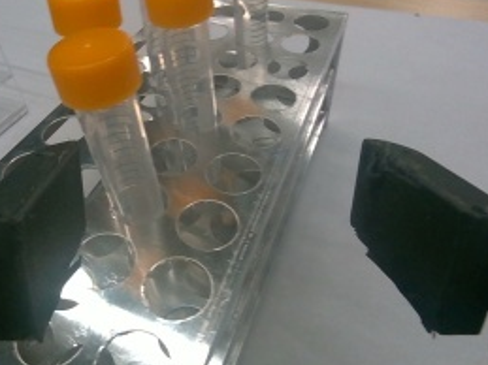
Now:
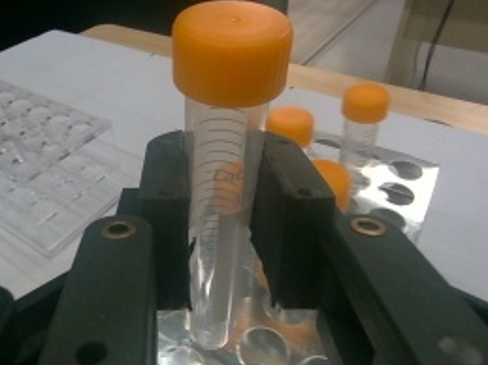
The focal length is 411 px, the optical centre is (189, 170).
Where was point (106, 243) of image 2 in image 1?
on the gripper
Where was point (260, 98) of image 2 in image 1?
moved
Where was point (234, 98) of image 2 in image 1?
moved
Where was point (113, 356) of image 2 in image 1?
on the gripper
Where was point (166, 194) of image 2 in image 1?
on the gripper
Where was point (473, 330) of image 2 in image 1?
on the gripper
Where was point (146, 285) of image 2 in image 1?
on the gripper
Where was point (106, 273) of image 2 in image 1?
on the gripper
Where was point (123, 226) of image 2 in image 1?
on the gripper
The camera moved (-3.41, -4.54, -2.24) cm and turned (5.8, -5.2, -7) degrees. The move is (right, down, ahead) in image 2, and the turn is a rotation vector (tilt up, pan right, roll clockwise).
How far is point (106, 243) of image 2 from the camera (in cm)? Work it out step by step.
Match in image 1: it moves with the camera, so can't triangulate
Estimated depth ≈ 6.9 cm
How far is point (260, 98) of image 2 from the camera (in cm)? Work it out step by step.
Match in image 1: it moved, so can't triangulate
Estimated depth ≈ 7.0 cm
